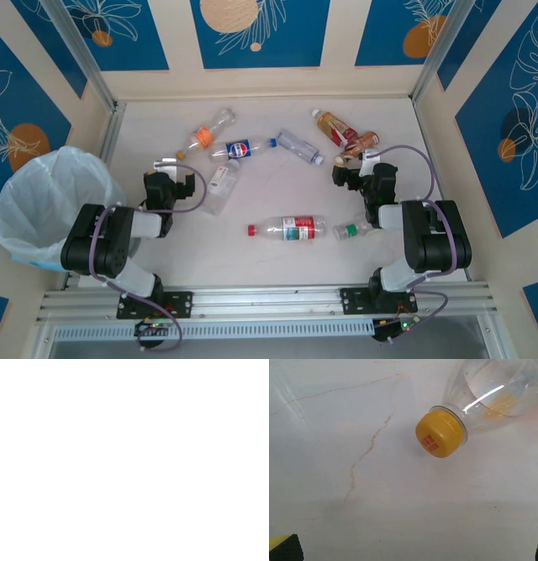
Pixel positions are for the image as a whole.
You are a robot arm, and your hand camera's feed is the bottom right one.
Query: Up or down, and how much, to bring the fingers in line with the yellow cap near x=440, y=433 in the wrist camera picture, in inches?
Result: 0.8 up
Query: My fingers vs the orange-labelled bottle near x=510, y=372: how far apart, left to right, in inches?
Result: 2.5 right
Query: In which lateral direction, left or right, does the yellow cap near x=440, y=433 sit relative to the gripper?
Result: right
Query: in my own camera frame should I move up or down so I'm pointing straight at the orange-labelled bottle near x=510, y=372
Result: up
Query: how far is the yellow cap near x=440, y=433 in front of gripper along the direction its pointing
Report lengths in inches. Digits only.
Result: 2.8
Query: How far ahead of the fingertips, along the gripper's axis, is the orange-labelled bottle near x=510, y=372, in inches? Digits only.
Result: 3.9
